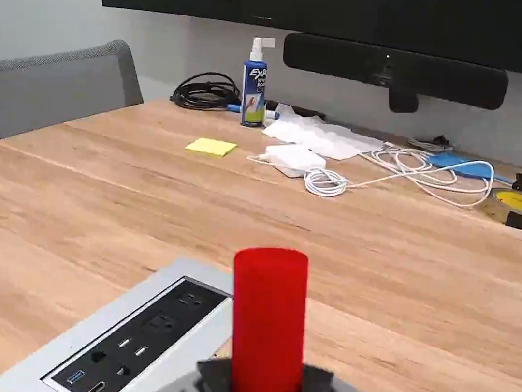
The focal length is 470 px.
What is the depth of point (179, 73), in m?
1.327
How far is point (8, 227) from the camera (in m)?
0.549
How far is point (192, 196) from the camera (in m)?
0.681
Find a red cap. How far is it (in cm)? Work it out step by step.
Location: (270, 276)
Endpoints: (233, 330), (303, 332)
Apparent span = √((303 - 233)² + (332 - 330)²) = 70 px
Real span ≈ 1.5 cm
Distance from the camera = focal length · real span / apparent span = 470 · 1.5 / 70 = 10.1 cm
